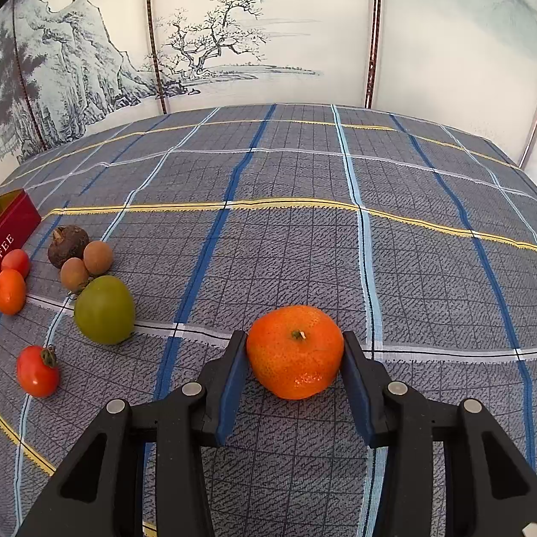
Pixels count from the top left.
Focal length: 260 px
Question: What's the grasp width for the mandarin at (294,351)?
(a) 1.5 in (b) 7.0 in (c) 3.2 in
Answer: a

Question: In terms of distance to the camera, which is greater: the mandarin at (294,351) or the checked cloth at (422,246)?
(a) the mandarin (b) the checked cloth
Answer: b

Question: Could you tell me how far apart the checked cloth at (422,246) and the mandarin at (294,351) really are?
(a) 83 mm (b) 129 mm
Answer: b

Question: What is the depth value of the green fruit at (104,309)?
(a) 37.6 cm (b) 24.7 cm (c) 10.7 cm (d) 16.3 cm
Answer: c

